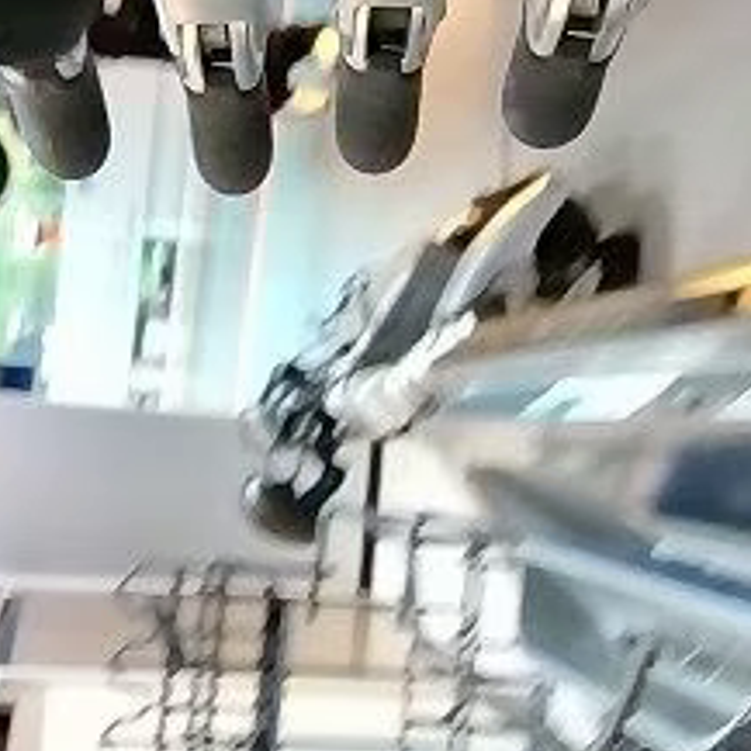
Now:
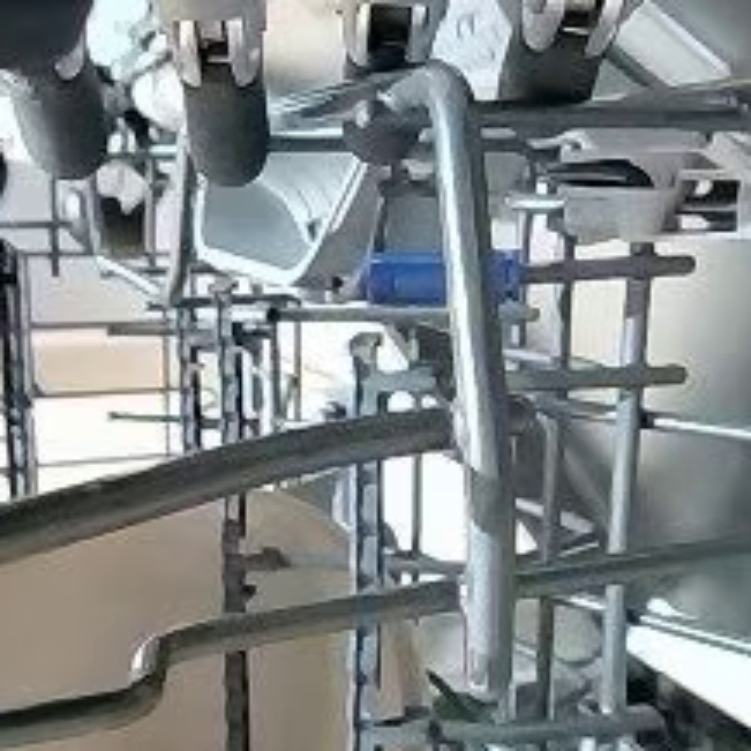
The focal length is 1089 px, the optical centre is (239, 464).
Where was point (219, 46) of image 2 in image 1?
on the gripper
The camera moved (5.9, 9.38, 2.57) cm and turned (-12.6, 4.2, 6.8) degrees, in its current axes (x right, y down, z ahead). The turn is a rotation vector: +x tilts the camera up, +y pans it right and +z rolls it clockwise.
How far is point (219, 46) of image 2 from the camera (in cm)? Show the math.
Match in image 1: it moves with the camera, so can't triangulate
Depth by eye ≈ 15.8 cm
